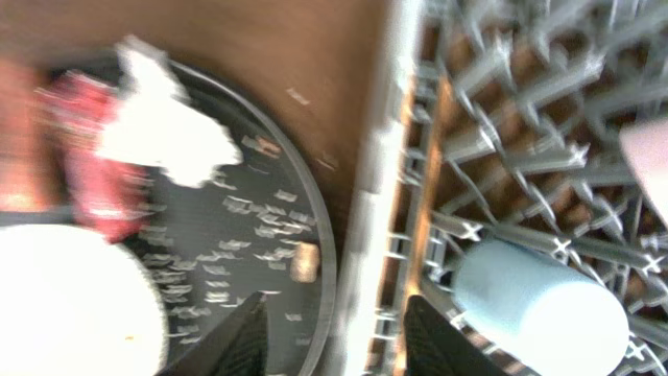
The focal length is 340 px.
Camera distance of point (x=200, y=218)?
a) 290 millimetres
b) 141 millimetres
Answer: a) 290 millimetres
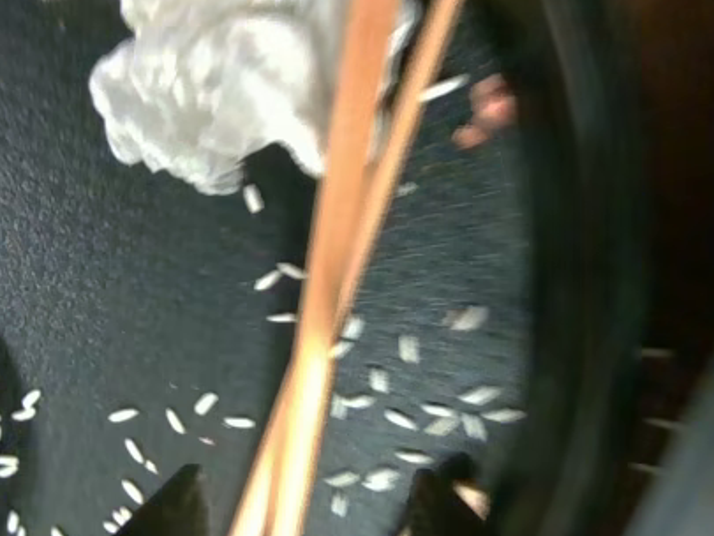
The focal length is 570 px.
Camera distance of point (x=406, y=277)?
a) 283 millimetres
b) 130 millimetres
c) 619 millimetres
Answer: b) 130 millimetres
